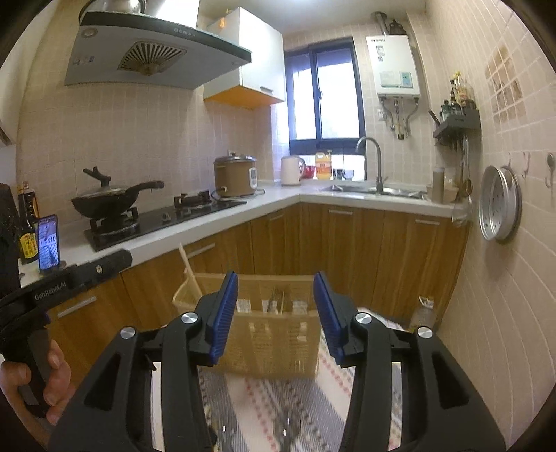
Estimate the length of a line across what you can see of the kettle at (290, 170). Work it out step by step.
Physical size ≈ 19.5 cm
Opposite edges: (280, 170), (304, 170)
Apparent size = 304 - 280 = 24 px
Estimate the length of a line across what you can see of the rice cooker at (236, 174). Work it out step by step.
Physical size ≈ 26.5 cm
Opposite edges: (214, 176), (257, 173)
Apparent size = sqrt((257 - 214)^2 + (176 - 173)^2) = 43 px
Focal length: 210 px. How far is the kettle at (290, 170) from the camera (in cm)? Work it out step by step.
Distance = focal length * physical size / apparent size = 210 * 19.5 / 24 = 170.6 cm
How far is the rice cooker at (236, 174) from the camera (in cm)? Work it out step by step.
Distance = focal length * physical size / apparent size = 210 * 26.5 / 43 = 129.4 cm
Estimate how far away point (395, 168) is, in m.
1.426
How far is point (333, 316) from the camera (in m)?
0.082
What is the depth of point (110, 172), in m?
0.839
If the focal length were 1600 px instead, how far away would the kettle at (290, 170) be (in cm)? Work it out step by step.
Distance = focal length * physical size / apparent size = 1600 * 19.5 / 24 = 1300.0 cm
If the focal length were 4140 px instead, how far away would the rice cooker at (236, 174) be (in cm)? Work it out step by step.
Distance = focal length * physical size / apparent size = 4140 * 26.5 / 43 = 2551.4 cm
